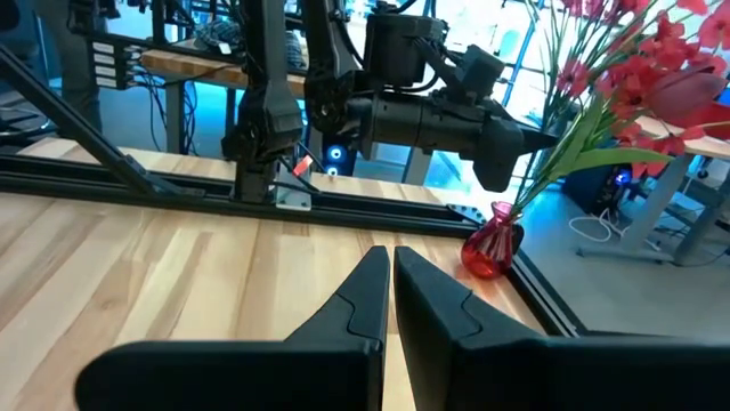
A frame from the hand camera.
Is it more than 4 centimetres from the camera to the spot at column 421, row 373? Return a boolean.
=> True
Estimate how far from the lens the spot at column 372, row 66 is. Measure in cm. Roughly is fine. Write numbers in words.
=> Thirty-eight centimetres.
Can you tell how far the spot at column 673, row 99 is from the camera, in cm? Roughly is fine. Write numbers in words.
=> Thirty-five centimetres.
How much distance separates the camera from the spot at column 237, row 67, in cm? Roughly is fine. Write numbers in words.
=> One hundred forty-two centimetres.
